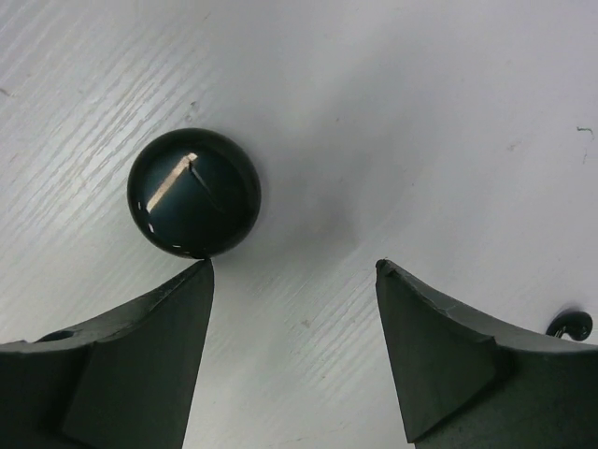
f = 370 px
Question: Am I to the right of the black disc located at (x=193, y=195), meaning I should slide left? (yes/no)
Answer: Yes.

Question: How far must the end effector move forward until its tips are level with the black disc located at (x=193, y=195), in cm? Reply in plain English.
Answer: 0.8 cm ahead.

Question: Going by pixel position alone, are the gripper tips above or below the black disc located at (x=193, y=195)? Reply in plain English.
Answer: In the picture, the gripper tips are below the black disc located at (x=193, y=195).

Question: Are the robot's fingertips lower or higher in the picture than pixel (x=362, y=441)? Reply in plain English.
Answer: The robot's fingertips are higher in the picture.

